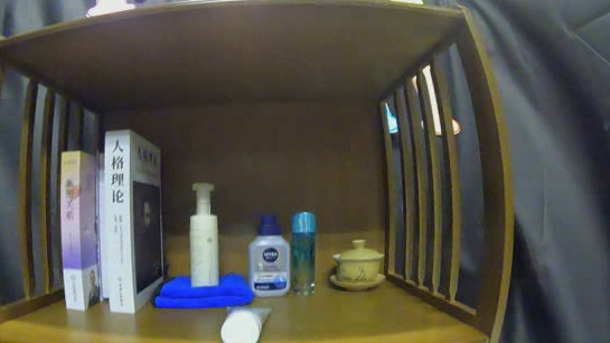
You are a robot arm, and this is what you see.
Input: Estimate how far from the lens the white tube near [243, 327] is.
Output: about 29.3 cm
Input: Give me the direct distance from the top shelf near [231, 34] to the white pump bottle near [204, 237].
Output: about 32.0 cm
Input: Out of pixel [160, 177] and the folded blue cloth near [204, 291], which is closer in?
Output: the folded blue cloth near [204, 291]
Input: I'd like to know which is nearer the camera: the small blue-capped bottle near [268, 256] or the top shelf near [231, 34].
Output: the top shelf
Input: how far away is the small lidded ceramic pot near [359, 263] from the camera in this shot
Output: about 52.7 cm
